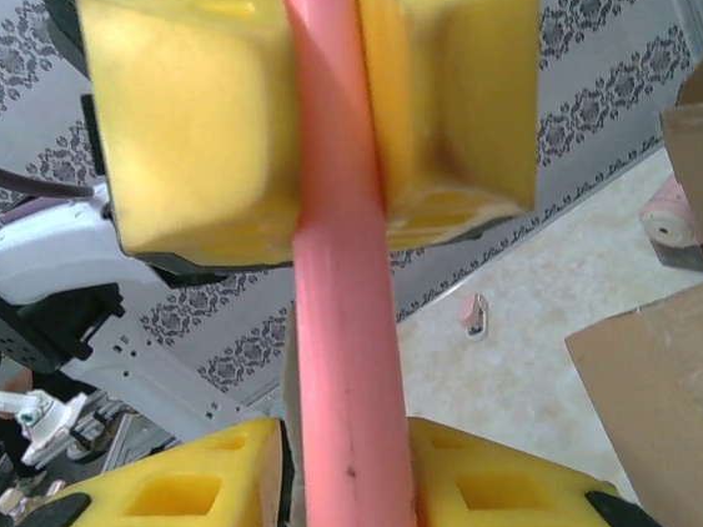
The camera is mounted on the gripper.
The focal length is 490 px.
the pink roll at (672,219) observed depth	48.2 centimeters
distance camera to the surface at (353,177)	6.0 centimeters
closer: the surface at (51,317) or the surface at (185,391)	the surface at (51,317)
